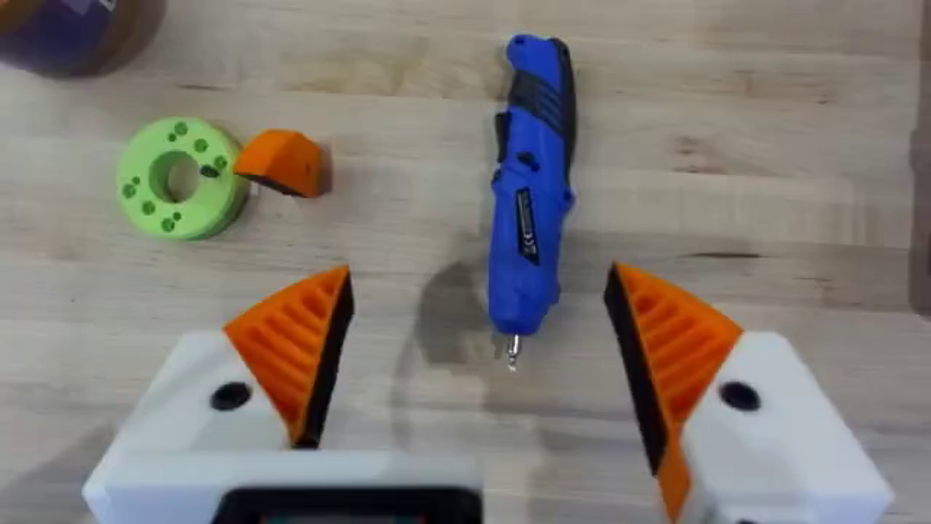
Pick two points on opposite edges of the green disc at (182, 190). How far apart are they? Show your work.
True size: about 8.8 cm
Edge pixels: (182, 117), (182, 239)
Apparent size = 239 - 117 = 122 px
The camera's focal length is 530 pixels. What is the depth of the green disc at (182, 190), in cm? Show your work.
Depth = focal length * true size / apparent size = 530 * 8.8 / 122 = 38.2 cm
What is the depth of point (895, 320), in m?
0.376
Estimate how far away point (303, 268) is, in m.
0.391
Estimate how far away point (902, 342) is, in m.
0.375
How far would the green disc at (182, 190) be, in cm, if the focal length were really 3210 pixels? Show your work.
Depth = focal length * true size / apparent size = 3210 * 8.8 / 122 = 231.5 cm
